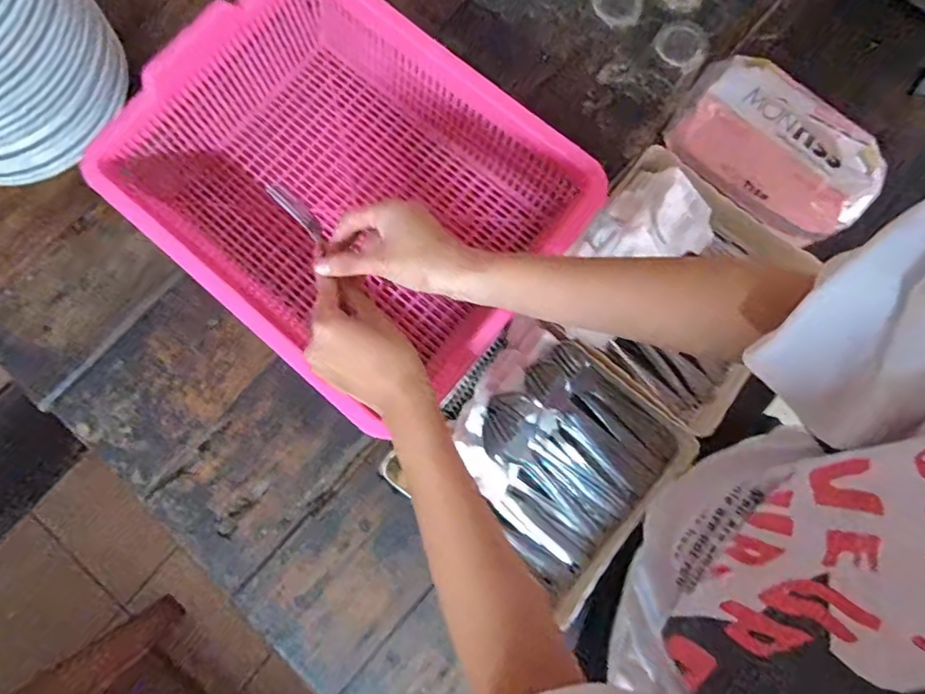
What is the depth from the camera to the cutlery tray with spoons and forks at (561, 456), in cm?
52.4
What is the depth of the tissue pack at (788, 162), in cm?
57.4
